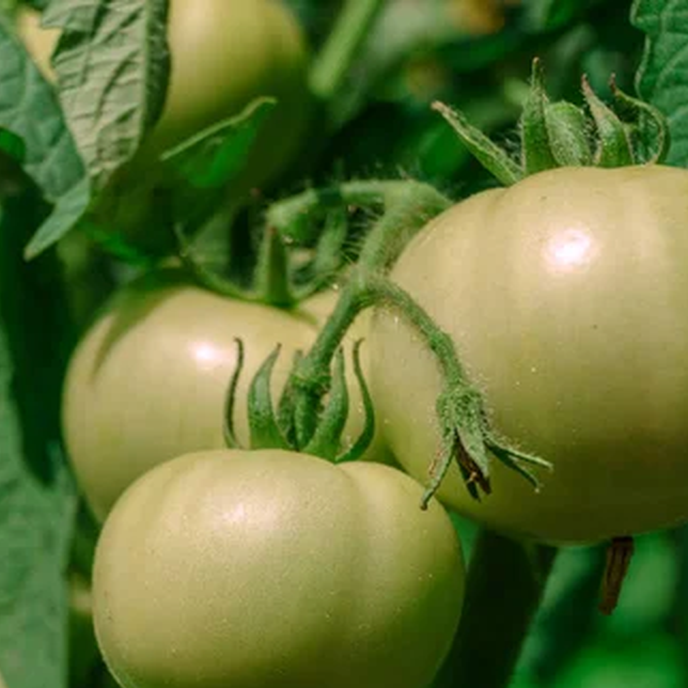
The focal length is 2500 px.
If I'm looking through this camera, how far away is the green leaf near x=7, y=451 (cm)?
I'd estimate 58.4 cm.
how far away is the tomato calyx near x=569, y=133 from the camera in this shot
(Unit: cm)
I'd estimate 46.4 cm.
